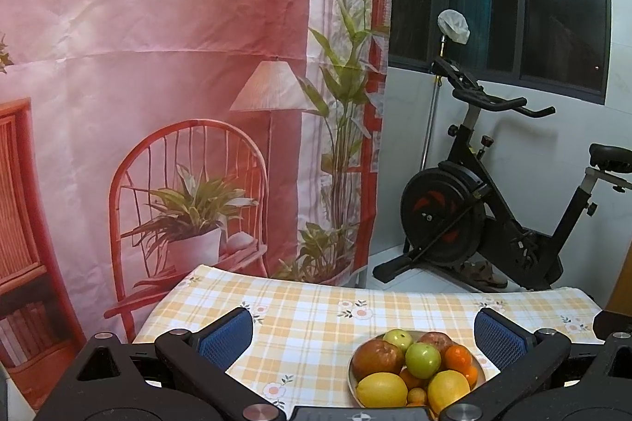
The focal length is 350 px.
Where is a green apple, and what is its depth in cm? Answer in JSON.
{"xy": [421, 357], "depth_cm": 41.1}
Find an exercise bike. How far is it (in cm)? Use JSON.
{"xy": [447, 224], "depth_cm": 156.3}
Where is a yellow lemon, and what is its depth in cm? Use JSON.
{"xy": [447, 386], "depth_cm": 39.1}
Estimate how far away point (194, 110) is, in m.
0.605
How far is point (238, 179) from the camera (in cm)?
76.2
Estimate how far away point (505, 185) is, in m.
1.610
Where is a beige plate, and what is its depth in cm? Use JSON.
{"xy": [352, 388], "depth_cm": 41.4}
